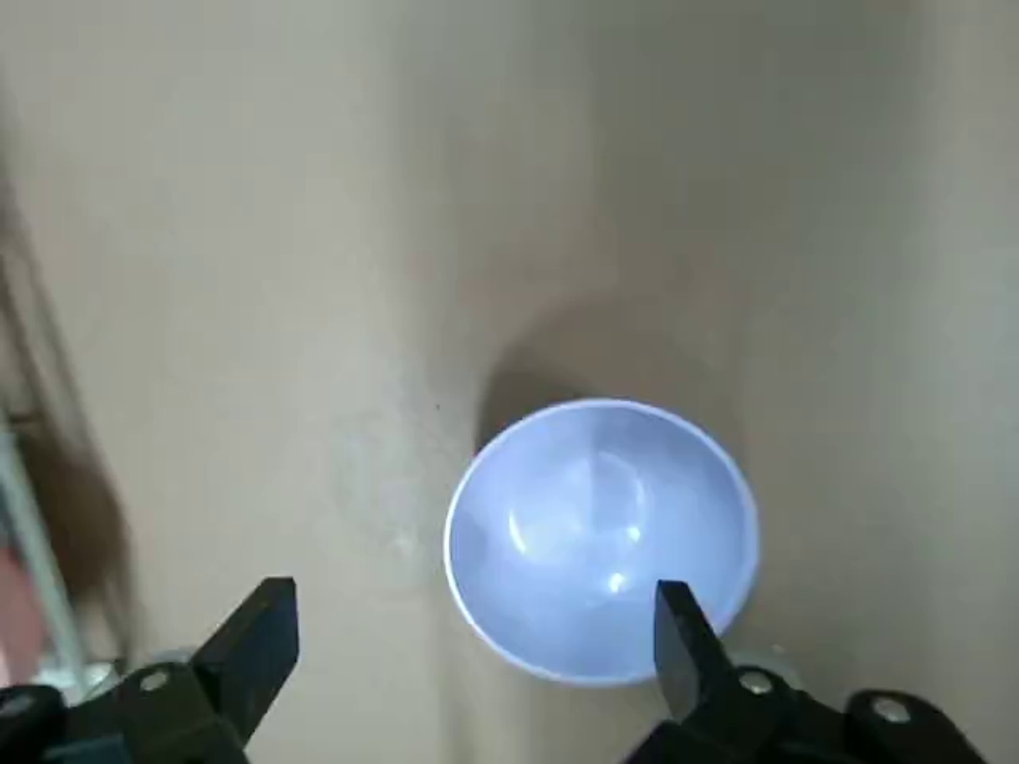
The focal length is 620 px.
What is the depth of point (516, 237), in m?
0.281
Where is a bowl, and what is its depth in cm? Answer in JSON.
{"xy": [596, 500], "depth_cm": 30.2}
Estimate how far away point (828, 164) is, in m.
0.271
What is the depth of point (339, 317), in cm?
29.0
